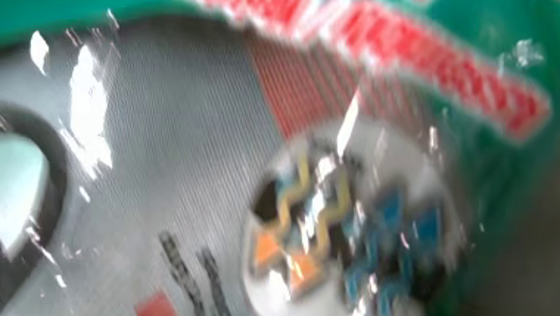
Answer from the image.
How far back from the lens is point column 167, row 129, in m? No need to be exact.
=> 0.09 m from the camera.
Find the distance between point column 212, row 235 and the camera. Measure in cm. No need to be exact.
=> Roughly 9 cm.
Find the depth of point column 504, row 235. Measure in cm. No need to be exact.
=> That's 10 cm.
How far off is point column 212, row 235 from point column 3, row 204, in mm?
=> The distance is about 45 mm.
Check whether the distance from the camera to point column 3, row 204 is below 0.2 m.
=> Yes.
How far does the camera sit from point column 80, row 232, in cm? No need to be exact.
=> About 9 cm from the camera.
